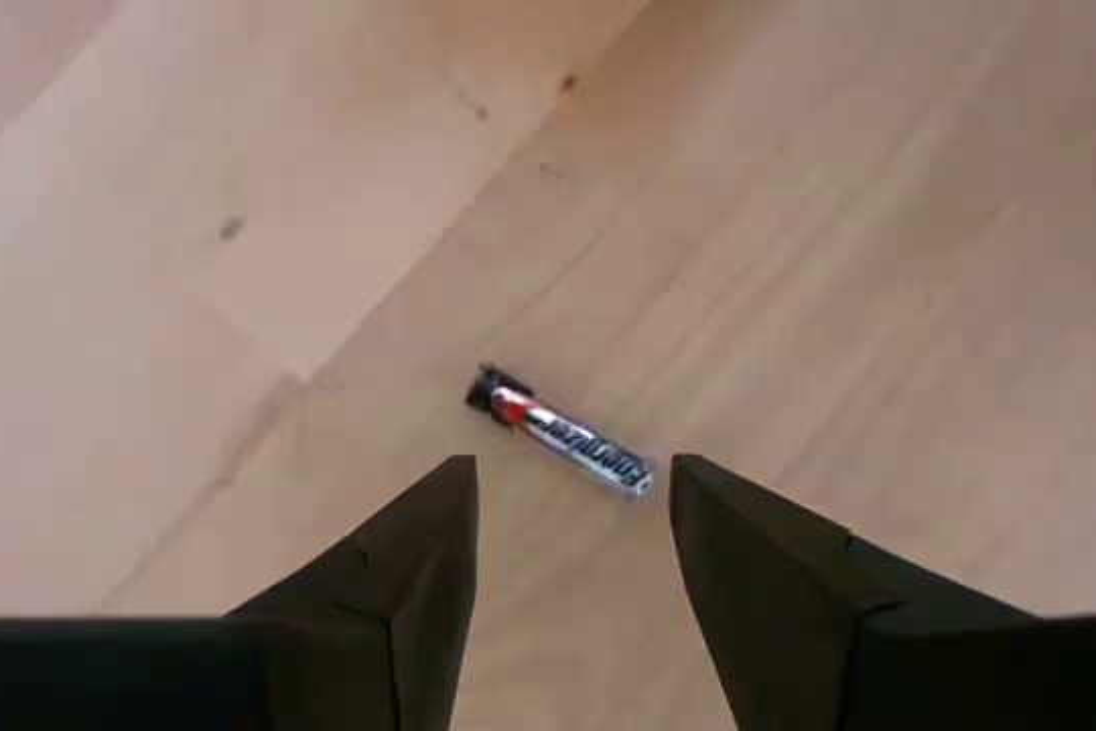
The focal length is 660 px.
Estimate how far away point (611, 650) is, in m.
0.144
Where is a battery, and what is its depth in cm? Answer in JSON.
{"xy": [500, 396], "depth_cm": 14.4}
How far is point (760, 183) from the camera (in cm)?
15.1
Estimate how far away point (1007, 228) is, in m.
0.152
